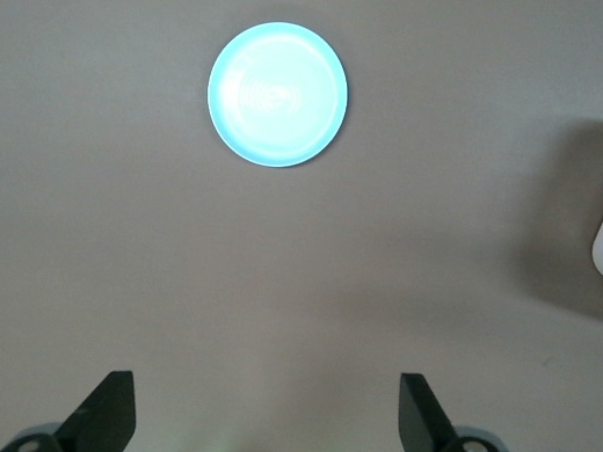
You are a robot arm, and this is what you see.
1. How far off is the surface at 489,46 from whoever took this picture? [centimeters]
It's about 58.4 centimeters away.
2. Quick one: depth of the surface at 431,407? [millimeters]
It's 125 millimeters away.
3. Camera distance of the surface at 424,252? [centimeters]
63.4 centimeters, roughly.
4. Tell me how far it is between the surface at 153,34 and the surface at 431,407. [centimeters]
My estimate is 62.1 centimeters.
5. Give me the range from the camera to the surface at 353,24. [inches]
23.2 inches or so.
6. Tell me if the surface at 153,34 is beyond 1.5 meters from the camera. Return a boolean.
False
